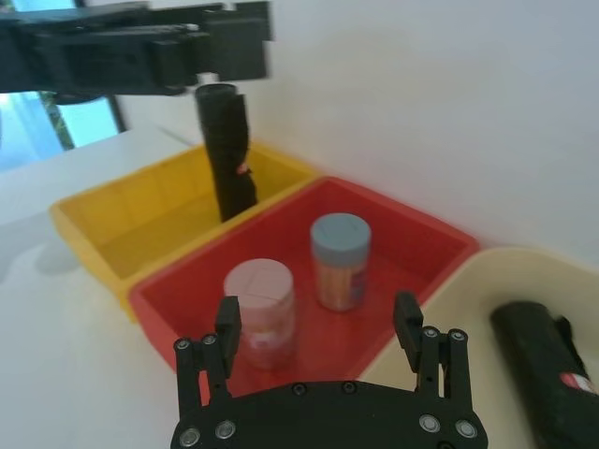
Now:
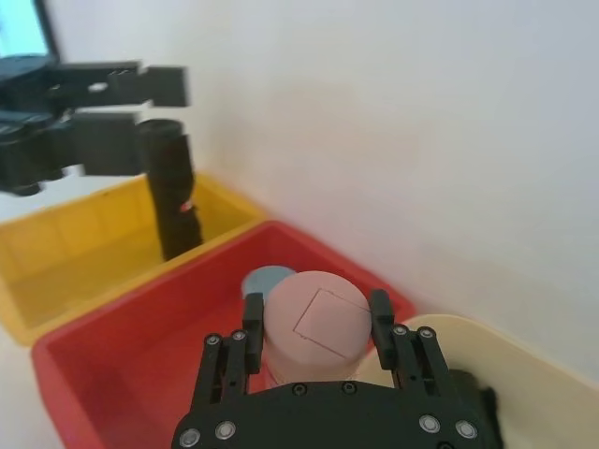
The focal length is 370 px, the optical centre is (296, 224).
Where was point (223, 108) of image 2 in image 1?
hidden
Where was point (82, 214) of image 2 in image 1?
[145, 186]
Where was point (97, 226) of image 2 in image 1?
[158, 197]
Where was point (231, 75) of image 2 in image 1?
hidden
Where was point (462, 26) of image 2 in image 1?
out of view
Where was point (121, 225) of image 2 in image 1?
[178, 195]
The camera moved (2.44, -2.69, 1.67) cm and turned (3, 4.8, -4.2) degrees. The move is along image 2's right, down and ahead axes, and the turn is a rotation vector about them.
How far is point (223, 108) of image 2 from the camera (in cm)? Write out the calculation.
Same point in image 1: hidden, so can't triangulate
Depth by eye ≈ 41.1 cm
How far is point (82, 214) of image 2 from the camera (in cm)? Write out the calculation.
Same point in image 1: (145, 186)
Lens distortion: small
Without the rotation = (145, 186) rotated by (-3, -4.8, 4.2) degrees = (111, 192)
Shift in x = 111 − 82 = 29 px
Pixels from centre = 111 − 296 = -185 px
Depth = (focal length × move right − pixels from centre × move ahead) / shift = (370 × 2.44 − (-185) × 1.67) / 29 = (902.8 − (-308.95)) / 29 = 1211.75 / 29 = 41.8 cm
